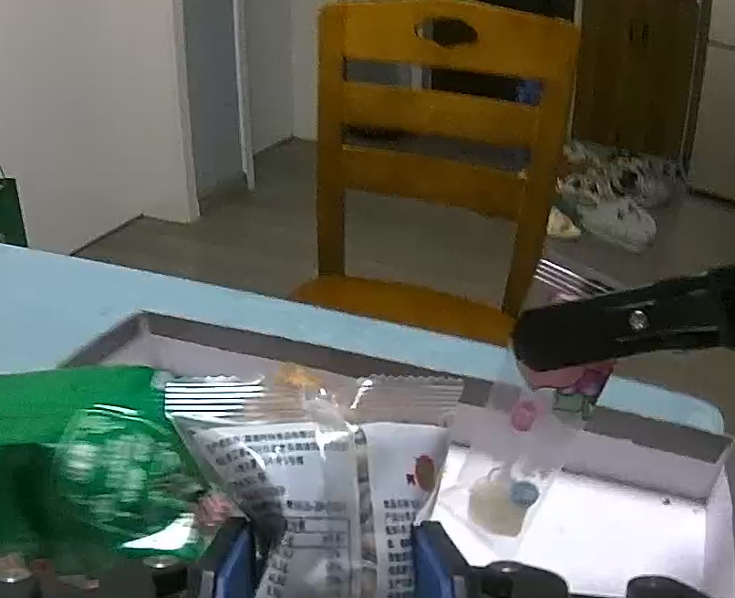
How much distance separates the camera from the spot at (607,153)?
a: 2.01 meters b: 1.23 meters c: 3.28 meters d: 0.76 meters
c
So how far away from us is the spot at (485,10) in this picture?
a: 0.53 meters b: 0.97 meters
b
How far from the camera would you say the spot at (259,585) is?
a: 0.19 meters b: 0.12 meters c: 0.31 meters d: 0.50 meters
b
Quick one: the spot at (159,267) or the spot at (269,212), which is farther out from the camera?
a: the spot at (159,267) b: the spot at (269,212)
b
